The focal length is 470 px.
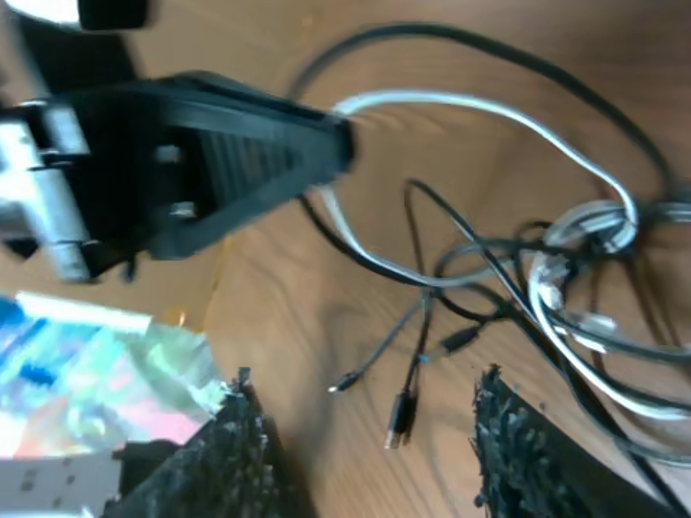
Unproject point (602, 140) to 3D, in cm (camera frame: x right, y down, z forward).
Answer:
(15.2, -7.0, 27.1)

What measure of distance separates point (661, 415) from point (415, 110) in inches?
13.62

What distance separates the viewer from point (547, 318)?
25.9cm

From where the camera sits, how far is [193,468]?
0.068 meters

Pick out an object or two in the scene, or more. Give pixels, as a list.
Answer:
- cables (589, 238)
- white cable (474, 104)

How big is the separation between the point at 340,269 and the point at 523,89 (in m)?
0.263

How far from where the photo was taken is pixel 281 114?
0.160 meters

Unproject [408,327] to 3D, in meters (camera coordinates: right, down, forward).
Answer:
(0.052, 0.056, 0.386)

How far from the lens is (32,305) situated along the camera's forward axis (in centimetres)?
86.2

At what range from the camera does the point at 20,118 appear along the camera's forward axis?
14.8cm

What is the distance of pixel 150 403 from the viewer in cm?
101.7

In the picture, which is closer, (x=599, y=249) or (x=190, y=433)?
(x=599, y=249)

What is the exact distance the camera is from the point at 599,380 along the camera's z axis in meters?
0.236

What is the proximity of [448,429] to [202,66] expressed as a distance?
0.780 metres

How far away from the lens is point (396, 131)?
0.486 m

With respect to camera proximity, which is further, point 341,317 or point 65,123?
point 341,317

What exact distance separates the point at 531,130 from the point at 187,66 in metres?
0.708

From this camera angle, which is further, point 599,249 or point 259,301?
point 259,301
